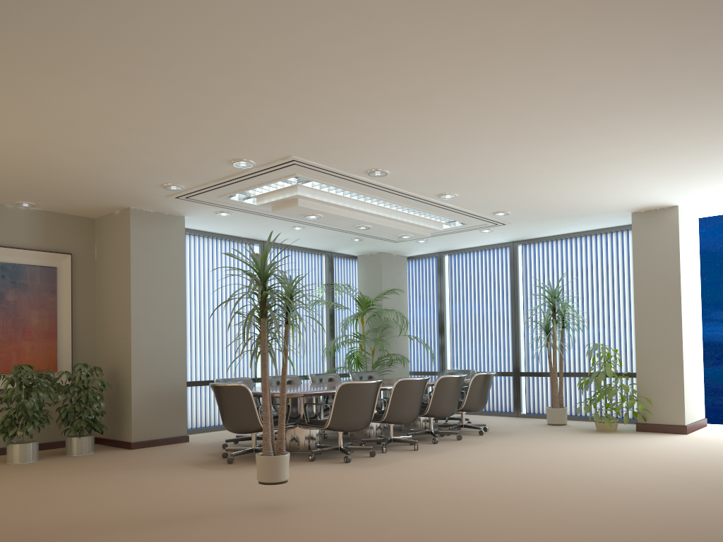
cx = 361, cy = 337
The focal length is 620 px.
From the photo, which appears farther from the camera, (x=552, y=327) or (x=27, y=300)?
(x=552, y=327)

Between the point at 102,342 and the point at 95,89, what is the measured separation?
4.54 metres

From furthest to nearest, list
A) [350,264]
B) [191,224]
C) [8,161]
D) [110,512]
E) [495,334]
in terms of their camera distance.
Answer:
[350,264] > [495,334] > [191,224] > [8,161] > [110,512]

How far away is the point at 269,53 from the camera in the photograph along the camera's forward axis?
12.9ft

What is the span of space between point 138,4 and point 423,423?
6745 millimetres

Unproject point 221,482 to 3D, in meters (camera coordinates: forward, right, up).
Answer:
(5.62, -1.27, -1.31)

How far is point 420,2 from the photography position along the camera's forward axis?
3.39m

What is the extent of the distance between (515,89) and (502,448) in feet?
13.8

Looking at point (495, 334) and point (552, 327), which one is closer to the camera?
point (552, 327)

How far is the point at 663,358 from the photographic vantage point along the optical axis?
840 cm

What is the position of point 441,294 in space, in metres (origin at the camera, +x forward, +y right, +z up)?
(11.75, 1.51, 0.80)

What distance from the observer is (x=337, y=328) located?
38.6ft

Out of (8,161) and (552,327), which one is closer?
(8,161)

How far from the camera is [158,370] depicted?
806cm

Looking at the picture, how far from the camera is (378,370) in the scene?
11.1m

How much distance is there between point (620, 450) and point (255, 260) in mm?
4846

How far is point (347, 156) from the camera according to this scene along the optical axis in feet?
19.6

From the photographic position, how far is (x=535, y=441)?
7822 millimetres

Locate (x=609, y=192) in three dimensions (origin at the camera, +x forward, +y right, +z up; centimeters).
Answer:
(753, 300, 175)

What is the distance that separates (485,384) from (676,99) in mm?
4523

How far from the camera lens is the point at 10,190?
7.00m

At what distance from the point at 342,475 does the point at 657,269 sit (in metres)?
5.41

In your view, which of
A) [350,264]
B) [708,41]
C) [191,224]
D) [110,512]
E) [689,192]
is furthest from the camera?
[350,264]
